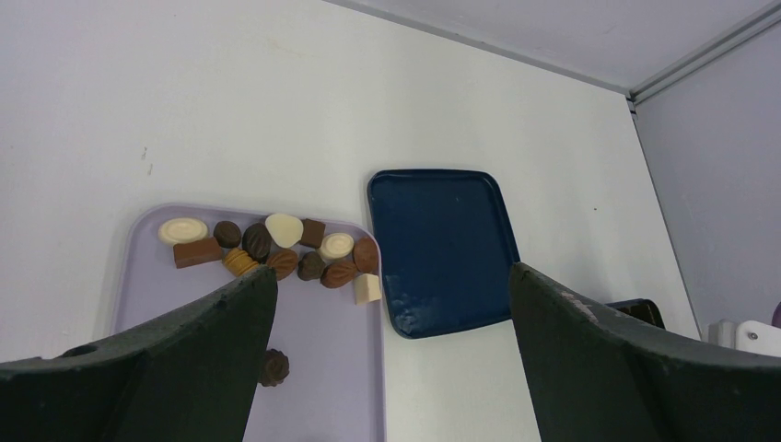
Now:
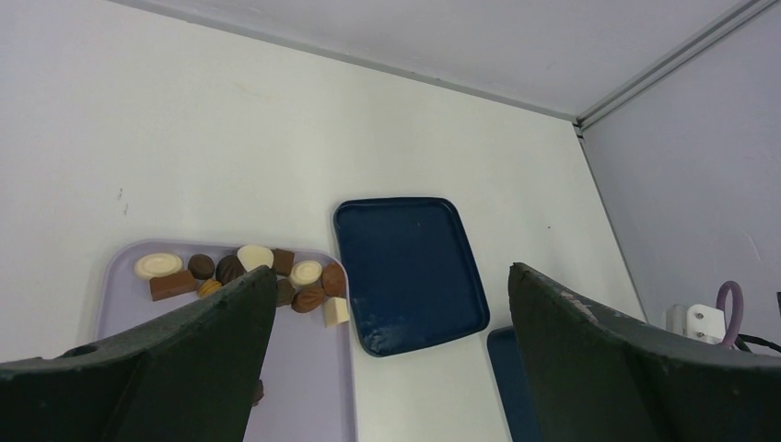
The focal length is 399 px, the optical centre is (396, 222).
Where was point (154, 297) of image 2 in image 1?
[178, 265]
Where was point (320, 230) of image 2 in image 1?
[354, 201]
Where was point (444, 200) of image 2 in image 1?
[485, 174]
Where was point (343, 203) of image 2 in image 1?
[378, 172]
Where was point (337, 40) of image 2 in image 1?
out of view
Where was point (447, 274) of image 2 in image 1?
[484, 255]
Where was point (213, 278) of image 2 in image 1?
[239, 247]
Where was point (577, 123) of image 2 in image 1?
[631, 97]
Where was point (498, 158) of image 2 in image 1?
[544, 132]
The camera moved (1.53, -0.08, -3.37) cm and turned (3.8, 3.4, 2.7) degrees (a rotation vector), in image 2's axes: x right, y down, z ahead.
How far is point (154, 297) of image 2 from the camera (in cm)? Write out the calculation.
Match in image 1: (178, 265)
Lens distortion: small
With the camera's turn undone = (178, 265) rotated by (-3.8, -3.4, -2.7) degrees = (147, 305)
Disparity in y = 305 - 297 = 8 px, too small to triangulate
Depth ≈ 34.1 cm
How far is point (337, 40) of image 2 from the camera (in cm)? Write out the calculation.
Match in image 1: out of view, so can't triangulate
Depth ≈ 58.2 cm
